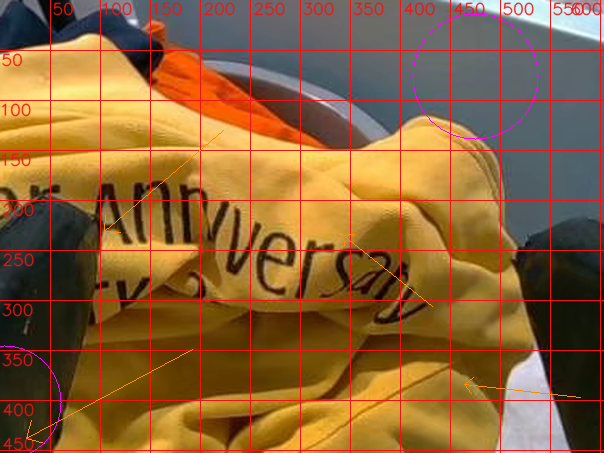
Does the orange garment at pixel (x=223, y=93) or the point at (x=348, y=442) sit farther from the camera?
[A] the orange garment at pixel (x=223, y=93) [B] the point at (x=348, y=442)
A
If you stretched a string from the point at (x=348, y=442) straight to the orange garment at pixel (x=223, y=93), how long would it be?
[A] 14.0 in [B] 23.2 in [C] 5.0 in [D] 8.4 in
D
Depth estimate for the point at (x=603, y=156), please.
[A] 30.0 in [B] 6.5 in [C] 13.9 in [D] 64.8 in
C
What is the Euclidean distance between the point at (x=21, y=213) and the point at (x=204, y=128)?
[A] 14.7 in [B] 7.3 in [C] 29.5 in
B
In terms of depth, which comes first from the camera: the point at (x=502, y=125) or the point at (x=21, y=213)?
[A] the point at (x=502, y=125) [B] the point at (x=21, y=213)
B
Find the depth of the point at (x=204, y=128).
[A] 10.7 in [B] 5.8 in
A
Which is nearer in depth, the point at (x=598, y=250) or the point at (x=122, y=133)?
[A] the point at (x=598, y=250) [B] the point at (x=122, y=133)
A
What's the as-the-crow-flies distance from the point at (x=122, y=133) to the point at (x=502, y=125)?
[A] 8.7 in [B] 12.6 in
A
